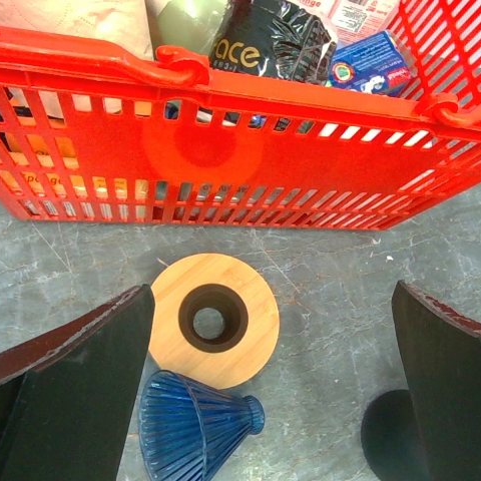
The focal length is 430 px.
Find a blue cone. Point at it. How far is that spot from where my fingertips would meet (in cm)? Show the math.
Where the fingertips would meet: pixel (273, 295), depth ≈ 14.9 cm
Blue cone: pixel (195, 420), depth ≈ 29.9 cm
Ahead = object depth - fingertip depth = 29.9 - 14.9 = 15.0 cm
Right of the fingertips ≈ -5.6 cm
Down from the fingertips ≈ 10.6 cm
Straight-line distance = √(ahead² + right² + down²) = √(15.0² + (-5.6)² + 10.6²) = 19.2 cm
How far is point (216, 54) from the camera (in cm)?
33.6
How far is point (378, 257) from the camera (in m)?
0.491
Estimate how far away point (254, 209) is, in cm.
38.9
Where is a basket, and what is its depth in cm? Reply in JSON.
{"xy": [364, 157], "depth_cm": 31.1}
